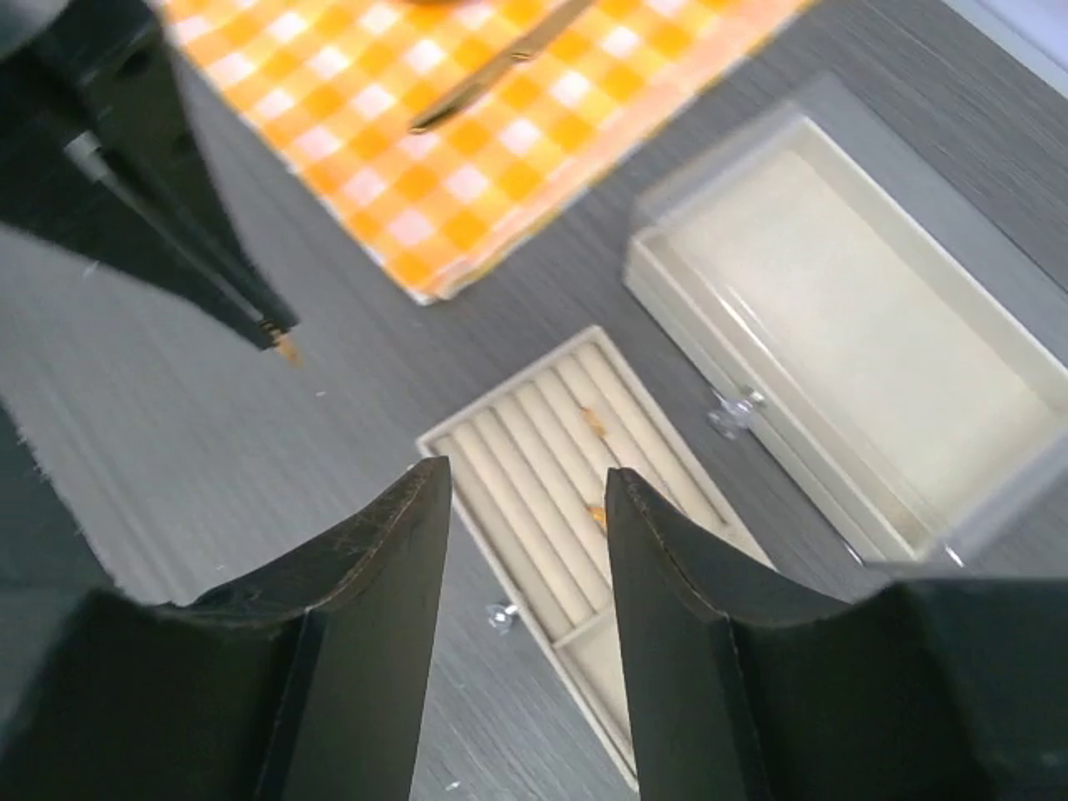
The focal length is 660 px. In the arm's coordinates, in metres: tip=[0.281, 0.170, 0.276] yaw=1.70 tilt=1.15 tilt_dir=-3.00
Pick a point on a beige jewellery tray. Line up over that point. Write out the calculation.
Beige jewellery tray: pixel (531, 449)
Spot straight below the gripper: (548, 542)
Offset right in the picture ~ -0.010 m
Offset up in the picture ~ 0.056 m
Picture right, in the arm's axes = (cos(yaw), sin(yaw)) = (cos(1.70), sin(1.70)) = (-0.129, 0.992)
Picture up, in the arm's axes = (-sin(yaw), cos(yaw)) = (-0.992, -0.129)
Move = offset right * picture right + offset up * picture up = -0.010 * (-0.129, 0.992) + 0.056 * (-0.992, -0.129) = (-0.054, -0.017) m
New position = tip + move = (0.281, 0.170) + (-0.054, -0.017) = (0.227, 0.153) m
Length of the move = sqrt((-0.054)**2 + (-0.017)**2) = 0.057 m
Lined up before moving (within 0.02 m)? 0.057 >= 0.02, so no
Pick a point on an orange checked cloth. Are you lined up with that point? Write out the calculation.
Orange checked cloth: pixel (327, 79)
Spot straight below the gripper: (548, 542)
Offset right in the picture ~ -0.163 m
Offset up in the picture ~ 0.336 m
Picture right, in the arm's axes = (cos(yaw), sin(yaw)) = (cos(1.70), sin(1.70)) = (-0.129, 0.992)
Picture up, in the arm's axes = (-sin(yaw), cos(yaw)) = (-0.992, -0.129)
Move = offset right * picture right + offset up * picture up = -0.163 * (-0.129, 0.992) + 0.336 * (-0.992, -0.129) = (-0.312, -0.205) m
New position = tip + move = (0.281, 0.170) + (-0.312, -0.205) = (-0.031, -0.035) m
Length of the move = sqrt((-0.312)**2 + (-0.205)**2) = 0.373 m
Lined up (within 0.02 m)? 0.373 >= 0.02, so no
